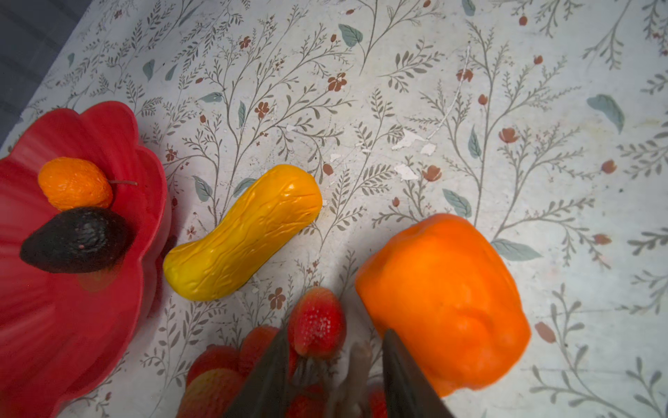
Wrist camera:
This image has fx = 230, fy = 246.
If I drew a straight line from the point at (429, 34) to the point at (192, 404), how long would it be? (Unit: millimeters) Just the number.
284
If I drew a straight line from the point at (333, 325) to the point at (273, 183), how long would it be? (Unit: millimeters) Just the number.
89
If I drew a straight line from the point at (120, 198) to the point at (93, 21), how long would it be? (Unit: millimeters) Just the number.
309
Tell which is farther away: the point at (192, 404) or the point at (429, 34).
point at (429, 34)
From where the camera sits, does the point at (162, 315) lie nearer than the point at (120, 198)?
yes
